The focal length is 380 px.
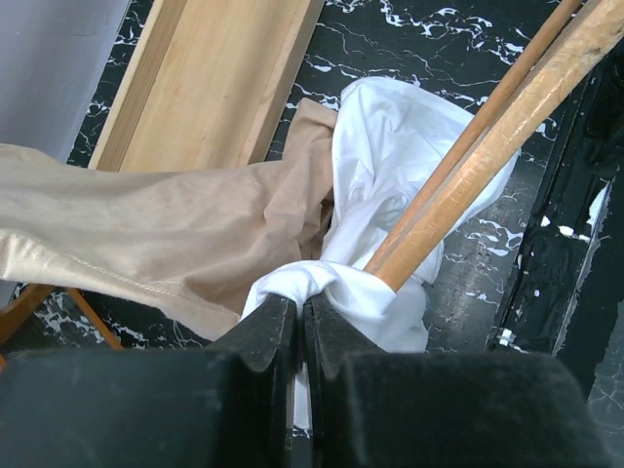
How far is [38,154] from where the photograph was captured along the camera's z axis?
1.399ft

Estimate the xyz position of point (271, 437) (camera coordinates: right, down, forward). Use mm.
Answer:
(-6, 34, 63)

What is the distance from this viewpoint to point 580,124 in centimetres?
50.4

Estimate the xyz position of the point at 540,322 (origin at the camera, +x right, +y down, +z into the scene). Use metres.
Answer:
(0.304, 0.111, 0.487)

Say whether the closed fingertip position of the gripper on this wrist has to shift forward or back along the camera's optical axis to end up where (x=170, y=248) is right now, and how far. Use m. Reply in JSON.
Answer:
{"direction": "forward", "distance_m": 0.088}

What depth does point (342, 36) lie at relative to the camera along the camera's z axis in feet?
1.878

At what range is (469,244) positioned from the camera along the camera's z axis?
1.675 ft

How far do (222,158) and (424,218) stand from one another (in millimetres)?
485

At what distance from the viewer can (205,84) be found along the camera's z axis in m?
0.599

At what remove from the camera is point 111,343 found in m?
0.562

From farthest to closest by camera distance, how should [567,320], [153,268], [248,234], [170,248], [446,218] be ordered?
1. [567,320]
2. [248,234]
3. [170,248]
4. [153,268]
5. [446,218]

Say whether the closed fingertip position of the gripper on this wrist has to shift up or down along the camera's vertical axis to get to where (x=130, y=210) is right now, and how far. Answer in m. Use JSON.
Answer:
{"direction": "up", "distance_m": 0.042}

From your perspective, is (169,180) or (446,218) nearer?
(446,218)

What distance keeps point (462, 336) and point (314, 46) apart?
0.470 m

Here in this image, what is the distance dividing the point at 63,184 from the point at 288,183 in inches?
8.73

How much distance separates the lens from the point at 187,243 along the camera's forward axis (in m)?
0.262

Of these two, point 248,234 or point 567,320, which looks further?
point 567,320

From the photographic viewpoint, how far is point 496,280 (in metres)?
0.500

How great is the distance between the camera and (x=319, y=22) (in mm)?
582

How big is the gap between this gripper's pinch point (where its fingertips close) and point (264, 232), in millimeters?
172

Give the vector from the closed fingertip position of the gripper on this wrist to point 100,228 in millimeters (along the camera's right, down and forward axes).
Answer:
(-135, -24, 105)

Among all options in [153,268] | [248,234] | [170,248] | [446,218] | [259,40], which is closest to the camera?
[446,218]

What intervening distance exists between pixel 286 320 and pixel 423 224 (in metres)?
0.066

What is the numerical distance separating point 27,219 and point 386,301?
0.714 ft

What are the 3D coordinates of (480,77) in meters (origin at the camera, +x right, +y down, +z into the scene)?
(0.246, -0.223, 0.532)

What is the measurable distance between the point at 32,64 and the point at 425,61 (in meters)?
0.572
